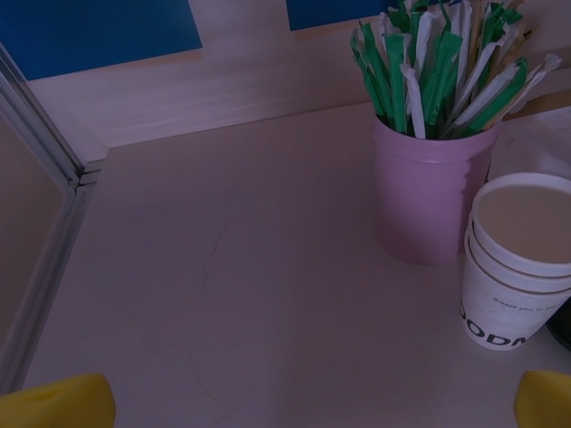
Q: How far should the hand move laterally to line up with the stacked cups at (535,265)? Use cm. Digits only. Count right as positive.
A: +13.9
